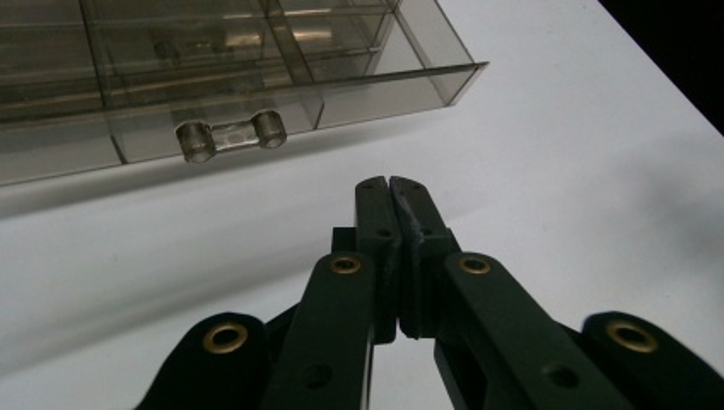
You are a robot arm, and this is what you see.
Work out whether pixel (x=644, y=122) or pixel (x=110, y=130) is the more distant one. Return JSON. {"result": "pixel (x=644, y=122)"}
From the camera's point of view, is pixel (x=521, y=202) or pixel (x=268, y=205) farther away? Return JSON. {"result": "pixel (x=521, y=202)"}
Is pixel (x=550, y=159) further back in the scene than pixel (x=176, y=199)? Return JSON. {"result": true}
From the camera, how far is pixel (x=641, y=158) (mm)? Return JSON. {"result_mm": 337}
